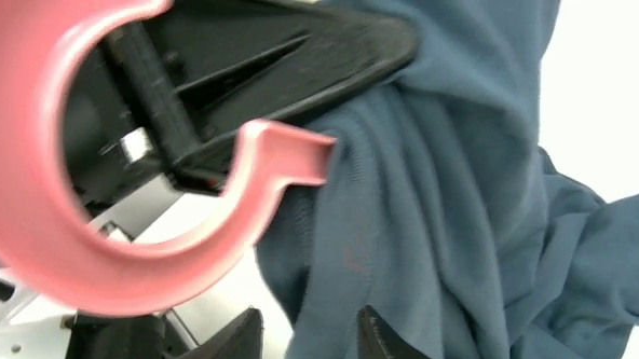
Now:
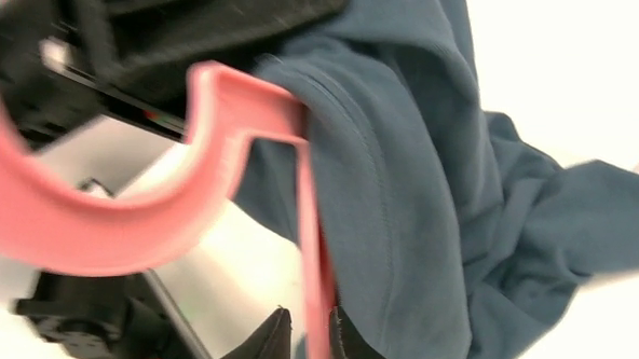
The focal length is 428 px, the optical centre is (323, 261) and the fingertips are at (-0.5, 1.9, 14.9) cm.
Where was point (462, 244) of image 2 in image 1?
[502, 283]
